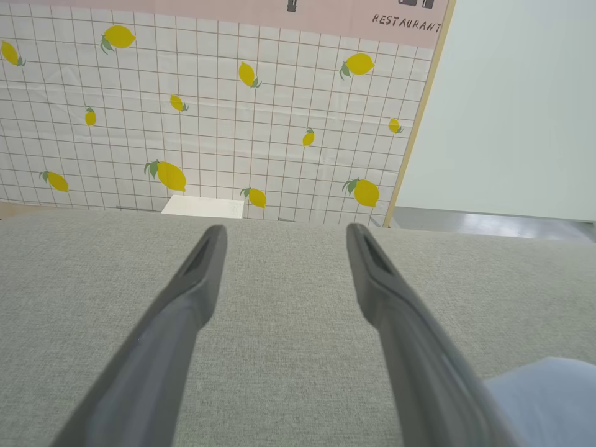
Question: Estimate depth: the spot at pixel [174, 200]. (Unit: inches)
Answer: 35.0 inches

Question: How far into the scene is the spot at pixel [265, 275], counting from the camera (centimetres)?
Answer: 30.7 centimetres

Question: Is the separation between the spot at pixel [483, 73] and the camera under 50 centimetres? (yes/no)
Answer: No

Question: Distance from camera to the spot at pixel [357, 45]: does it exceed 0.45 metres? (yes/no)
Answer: Yes

